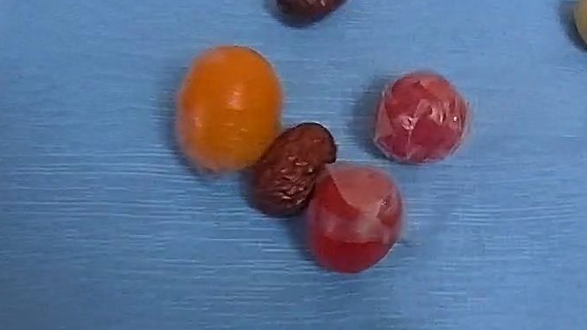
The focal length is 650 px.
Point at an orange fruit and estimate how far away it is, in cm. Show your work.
Location: (232, 94)
Edges: (224, 172), (233, 45)
Apparent size = sqrt((233 - 224)^2 + (172 - 45)^2) = 127 px
Actual size: about 4.1 cm
Depth = focal length * actual size / apparent size = 650 * 4.1 / 127 = 21.0 cm
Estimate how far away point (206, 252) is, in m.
0.21
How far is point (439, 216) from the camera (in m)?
0.22
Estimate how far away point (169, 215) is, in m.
0.21
